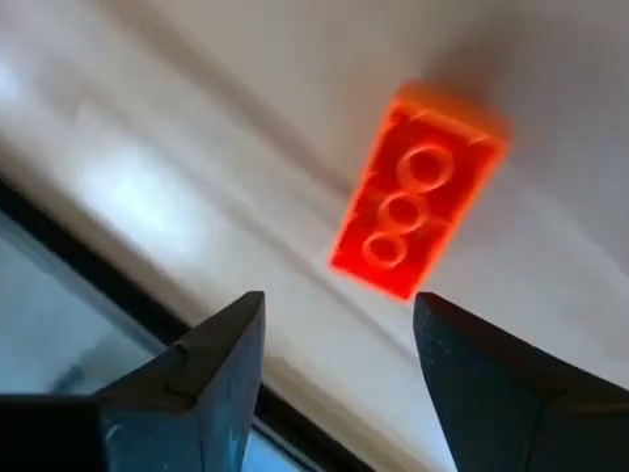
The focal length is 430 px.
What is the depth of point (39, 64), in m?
0.174
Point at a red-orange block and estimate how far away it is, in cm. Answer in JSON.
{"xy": [440, 144], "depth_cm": 10.9}
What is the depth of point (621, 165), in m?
0.116
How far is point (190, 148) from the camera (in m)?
0.170
